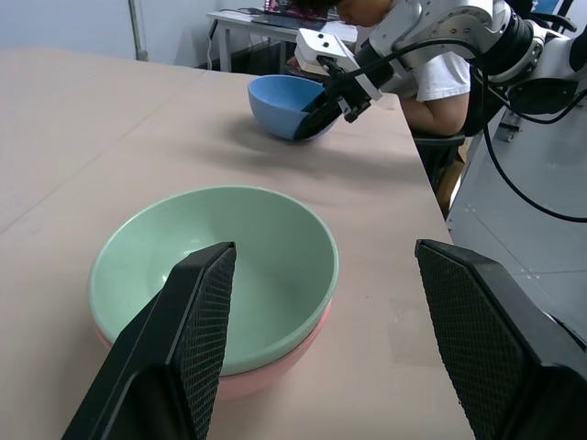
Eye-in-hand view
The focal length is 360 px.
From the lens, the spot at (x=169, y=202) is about 9.9 in away.
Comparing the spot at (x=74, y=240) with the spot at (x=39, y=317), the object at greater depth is the spot at (x=74, y=240).
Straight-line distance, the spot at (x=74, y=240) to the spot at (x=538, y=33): 19.4 in.
